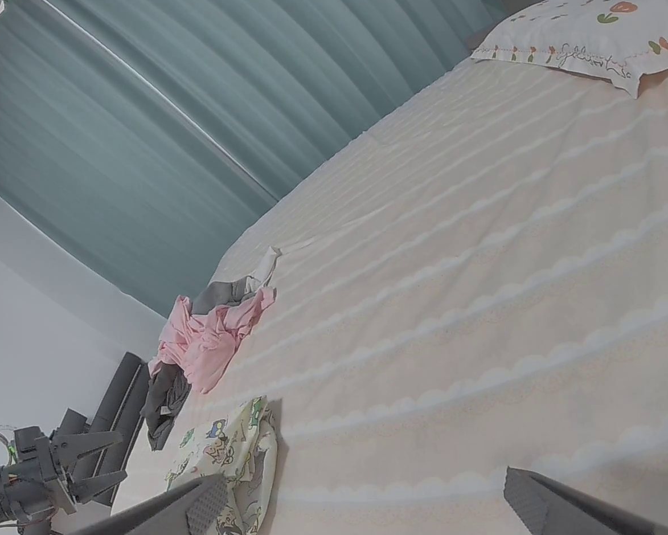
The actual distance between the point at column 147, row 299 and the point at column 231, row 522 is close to 267.1 centimeters.
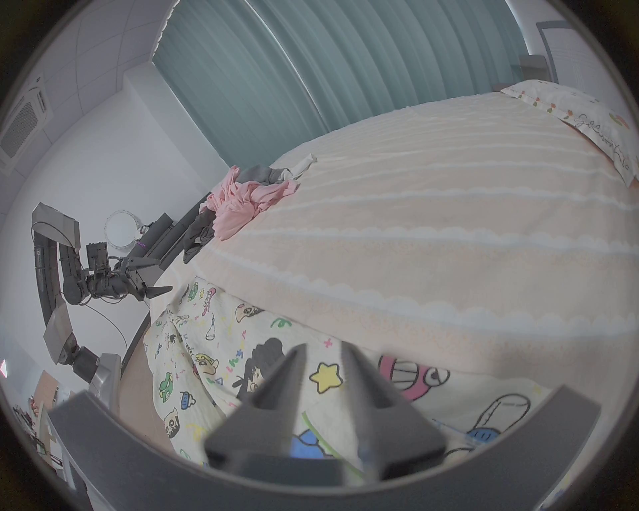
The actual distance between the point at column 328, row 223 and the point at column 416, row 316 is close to 17.4 centimeters.
